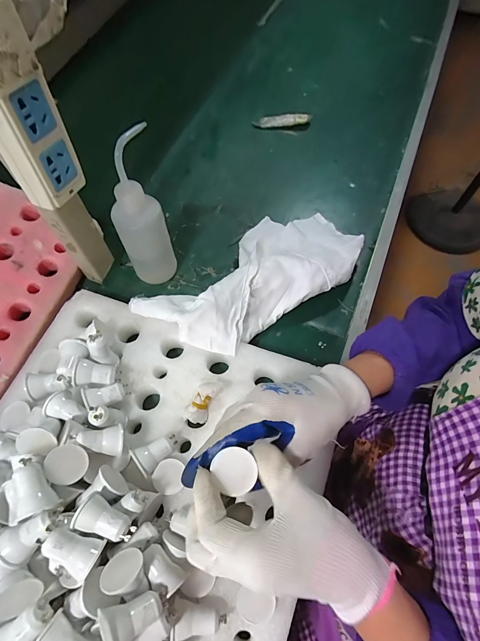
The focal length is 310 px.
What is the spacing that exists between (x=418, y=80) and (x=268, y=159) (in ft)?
1.56

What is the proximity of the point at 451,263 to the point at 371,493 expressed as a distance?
149.8cm

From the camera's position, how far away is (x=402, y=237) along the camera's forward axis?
1.42 metres

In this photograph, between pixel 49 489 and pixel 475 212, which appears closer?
pixel 49 489

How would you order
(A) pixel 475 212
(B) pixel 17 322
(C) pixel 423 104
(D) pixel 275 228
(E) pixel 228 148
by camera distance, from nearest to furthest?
(B) pixel 17 322 < (D) pixel 275 228 < (E) pixel 228 148 < (C) pixel 423 104 < (A) pixel 475 212

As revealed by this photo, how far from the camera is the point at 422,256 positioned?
143.1 centimetres

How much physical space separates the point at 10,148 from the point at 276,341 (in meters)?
0.33

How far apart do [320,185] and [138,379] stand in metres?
0.46

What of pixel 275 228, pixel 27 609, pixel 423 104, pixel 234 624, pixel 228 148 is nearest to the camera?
pixel 27 609

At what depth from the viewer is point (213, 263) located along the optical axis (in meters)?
0.51

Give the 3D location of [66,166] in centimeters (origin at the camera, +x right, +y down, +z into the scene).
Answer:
(-16.4, -14.0, 32.8)

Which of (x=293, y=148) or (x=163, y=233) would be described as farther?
(x=293, y=148)

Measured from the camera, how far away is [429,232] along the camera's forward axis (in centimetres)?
150.6

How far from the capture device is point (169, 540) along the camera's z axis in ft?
0.88

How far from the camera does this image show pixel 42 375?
1.160 ft

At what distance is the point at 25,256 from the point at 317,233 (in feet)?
1.37

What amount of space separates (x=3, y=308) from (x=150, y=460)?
28.1 centimetres

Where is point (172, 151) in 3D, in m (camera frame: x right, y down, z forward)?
(-0.123, -0.299, 0.635)

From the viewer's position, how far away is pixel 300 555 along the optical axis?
179mm

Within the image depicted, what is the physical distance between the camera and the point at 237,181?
1.933ft

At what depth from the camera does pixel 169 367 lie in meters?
0.38

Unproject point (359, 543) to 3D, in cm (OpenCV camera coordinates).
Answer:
(8.0, 15.0, 18.7)

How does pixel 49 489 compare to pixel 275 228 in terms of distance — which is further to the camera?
pixel 275 228
